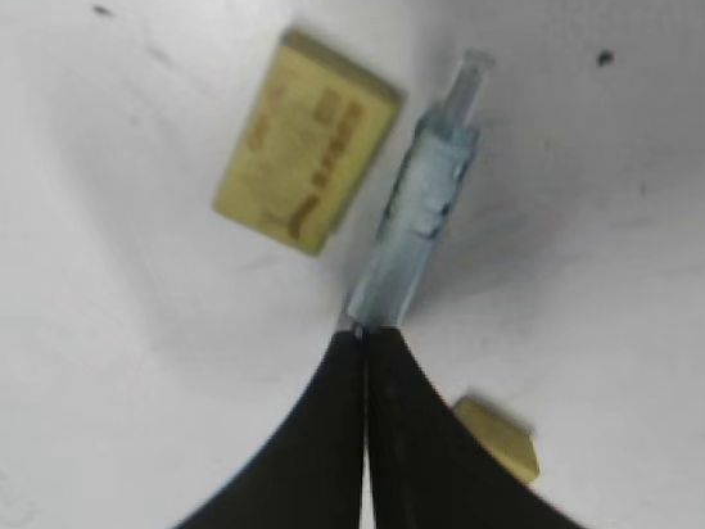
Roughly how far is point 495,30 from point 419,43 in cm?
1.3

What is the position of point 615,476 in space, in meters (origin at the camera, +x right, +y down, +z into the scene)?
(0.069, 0.056, 0.166)

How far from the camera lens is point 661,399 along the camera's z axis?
15.2 centimetres

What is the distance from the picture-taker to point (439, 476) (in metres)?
0.07

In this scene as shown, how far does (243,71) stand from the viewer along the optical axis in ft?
0.37

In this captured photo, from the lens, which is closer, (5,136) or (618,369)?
(5,136)

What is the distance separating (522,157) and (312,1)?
48 mm

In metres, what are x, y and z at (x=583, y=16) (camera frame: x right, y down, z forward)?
(0.039, -0.042, 0.106)

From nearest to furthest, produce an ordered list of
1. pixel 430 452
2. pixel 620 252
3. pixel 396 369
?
1. pixel 430 452
2. pixel 396 369
3. pixel 620 252

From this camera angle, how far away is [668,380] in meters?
0.15

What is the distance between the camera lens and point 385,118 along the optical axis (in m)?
0.11

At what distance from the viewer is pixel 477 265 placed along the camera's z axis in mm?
134

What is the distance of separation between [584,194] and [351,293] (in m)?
0.05

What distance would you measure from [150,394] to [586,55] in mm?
122

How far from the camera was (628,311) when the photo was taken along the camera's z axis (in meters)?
0.14

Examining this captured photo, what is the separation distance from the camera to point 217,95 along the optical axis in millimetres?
115

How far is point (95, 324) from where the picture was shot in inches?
5.68

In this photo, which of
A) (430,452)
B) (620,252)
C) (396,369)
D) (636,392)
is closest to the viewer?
(430,452)

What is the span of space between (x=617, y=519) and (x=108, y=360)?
0.14 metres

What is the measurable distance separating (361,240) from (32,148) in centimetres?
6.5

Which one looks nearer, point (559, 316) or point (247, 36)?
point (247, 36)

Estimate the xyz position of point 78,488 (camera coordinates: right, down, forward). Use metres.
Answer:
(-0.073, 0.060, 0.174)

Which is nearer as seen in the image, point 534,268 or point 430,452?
point 430,452
